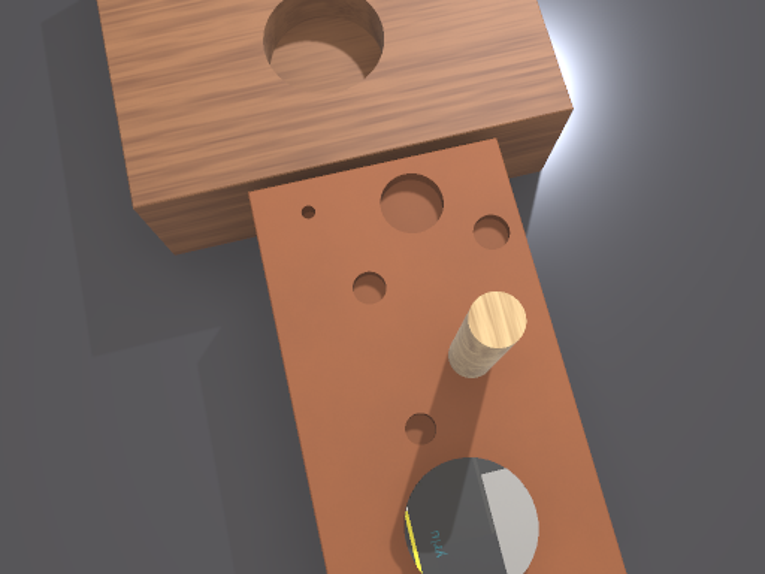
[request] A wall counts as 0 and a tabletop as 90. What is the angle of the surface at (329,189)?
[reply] 90°
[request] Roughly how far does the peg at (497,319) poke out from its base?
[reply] 6.7 centimeters
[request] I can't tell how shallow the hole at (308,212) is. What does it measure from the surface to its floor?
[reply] 0.7 centimeters
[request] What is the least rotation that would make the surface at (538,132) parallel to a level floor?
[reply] 90°
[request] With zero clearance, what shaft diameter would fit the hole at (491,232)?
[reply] 1.5 centimeters
